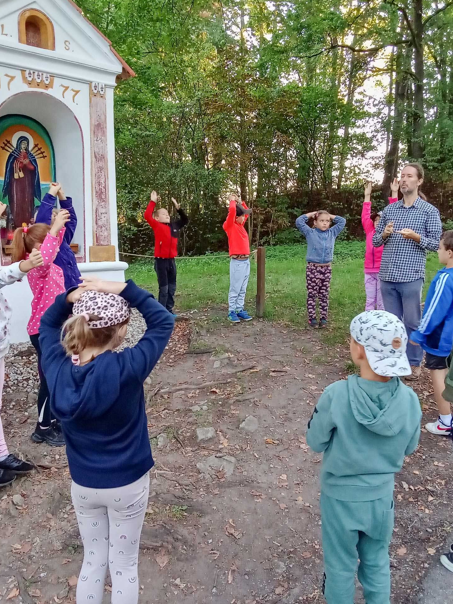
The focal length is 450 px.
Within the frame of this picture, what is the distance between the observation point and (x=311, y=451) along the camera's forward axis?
12.2 ft

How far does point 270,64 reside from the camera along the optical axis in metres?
15.5

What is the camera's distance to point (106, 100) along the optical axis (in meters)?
7.18

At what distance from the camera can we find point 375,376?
1.77m

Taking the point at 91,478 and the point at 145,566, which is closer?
the point at 91,478

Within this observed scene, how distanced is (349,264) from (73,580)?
1215cm

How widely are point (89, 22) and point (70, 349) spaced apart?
682 centimetres

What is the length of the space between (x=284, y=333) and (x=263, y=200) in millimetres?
10651

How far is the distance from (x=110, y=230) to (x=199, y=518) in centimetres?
534

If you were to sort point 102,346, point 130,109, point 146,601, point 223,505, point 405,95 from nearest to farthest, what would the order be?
point 102,346, point 146,601, point 223,505, point 130,109, point 405,95

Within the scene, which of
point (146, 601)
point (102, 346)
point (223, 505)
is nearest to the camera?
point (102, 346)

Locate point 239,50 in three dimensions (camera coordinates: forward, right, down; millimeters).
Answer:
(14279, 417, -7920)

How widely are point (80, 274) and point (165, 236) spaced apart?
246cm

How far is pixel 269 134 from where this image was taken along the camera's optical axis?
609 inches

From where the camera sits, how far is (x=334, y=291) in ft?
31.1

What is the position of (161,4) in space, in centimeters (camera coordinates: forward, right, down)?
(941, -135, -616)

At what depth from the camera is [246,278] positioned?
7.11 meters

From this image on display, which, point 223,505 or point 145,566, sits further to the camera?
point 223,505

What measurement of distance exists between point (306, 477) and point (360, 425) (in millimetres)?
1786

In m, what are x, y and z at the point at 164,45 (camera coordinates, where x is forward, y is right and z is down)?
(10.49, -1.42, -5.92)

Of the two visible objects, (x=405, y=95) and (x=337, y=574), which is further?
(x=405, y=95)

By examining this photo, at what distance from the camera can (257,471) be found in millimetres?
3446

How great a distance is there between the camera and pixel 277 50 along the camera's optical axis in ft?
48.7
